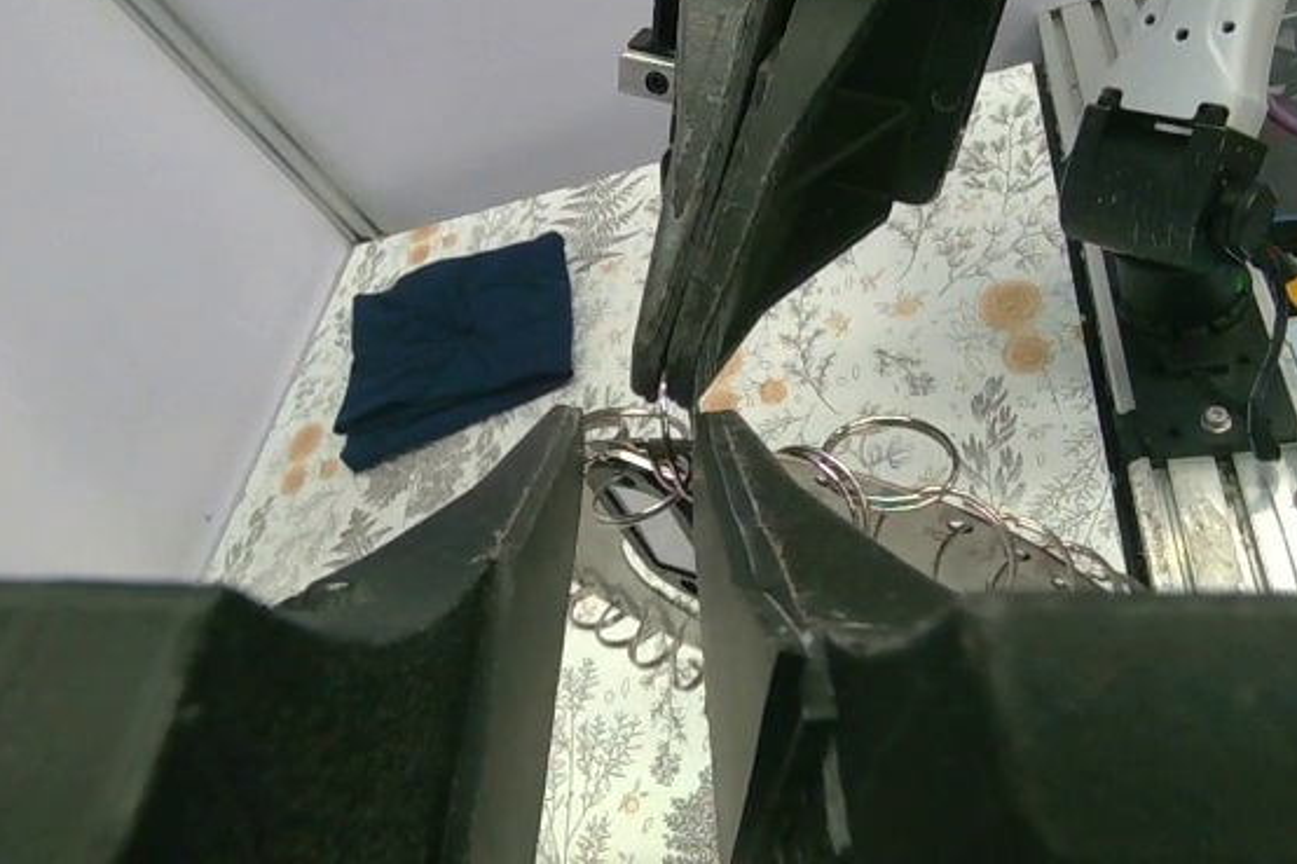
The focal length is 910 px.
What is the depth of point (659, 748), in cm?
50.2
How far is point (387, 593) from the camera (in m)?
0.073
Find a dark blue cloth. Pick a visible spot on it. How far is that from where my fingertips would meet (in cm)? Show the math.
Where the fingertips would meet: pixel (631, 428), depth ≈ 14.9 cm
Dark blue cloth: pixel (464, 343), depth ≈ 76.1 cm
Forward = object depth − fingertip depth = 76.1 − 14.9 = 61.2 cm
Right of the fingertips ≈ -15.5 cm
Down from the fingertips ≈ 0.5 cm
Total distance = √(forward² + right² + down²) = √(61.2² + (-15.5)² + 0.5²) = 63.1 cm
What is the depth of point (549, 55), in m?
0.834
